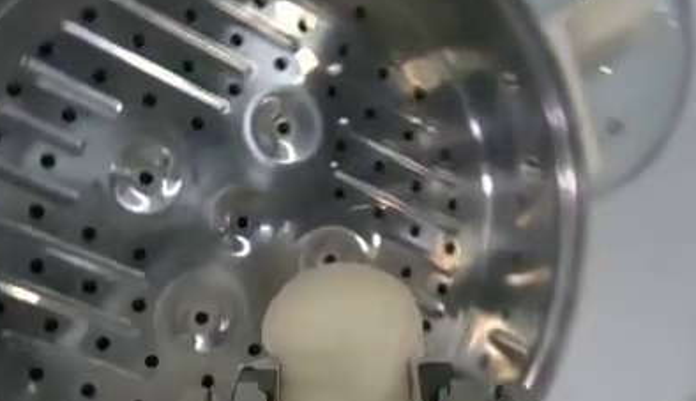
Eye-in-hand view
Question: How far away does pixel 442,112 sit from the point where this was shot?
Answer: 12.2 inches

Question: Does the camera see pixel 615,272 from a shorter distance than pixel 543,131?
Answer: No

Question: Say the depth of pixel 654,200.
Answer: 22.4 inches

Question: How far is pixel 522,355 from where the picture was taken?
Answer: 11.1 inches

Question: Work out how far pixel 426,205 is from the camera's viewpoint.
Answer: 12.1 inches

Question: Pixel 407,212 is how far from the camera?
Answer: 12.0 inches

